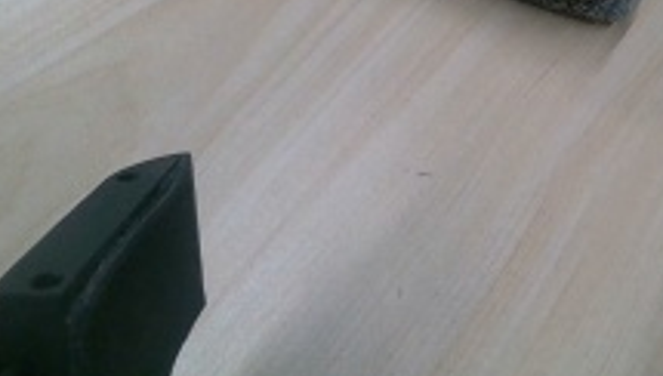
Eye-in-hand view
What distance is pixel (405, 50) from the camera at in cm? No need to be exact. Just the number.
19

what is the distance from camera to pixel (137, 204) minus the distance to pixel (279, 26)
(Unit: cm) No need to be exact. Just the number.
-10

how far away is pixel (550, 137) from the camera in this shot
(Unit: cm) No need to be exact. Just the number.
18

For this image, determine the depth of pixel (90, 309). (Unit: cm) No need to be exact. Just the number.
7

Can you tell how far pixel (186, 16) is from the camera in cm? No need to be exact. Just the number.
19

